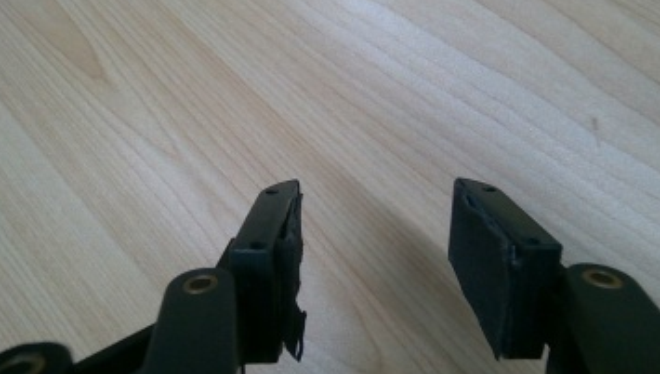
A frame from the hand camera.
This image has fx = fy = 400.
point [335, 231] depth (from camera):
0.14 metres
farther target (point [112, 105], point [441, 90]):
point [112, 105]
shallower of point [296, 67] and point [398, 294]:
point [398, 294]
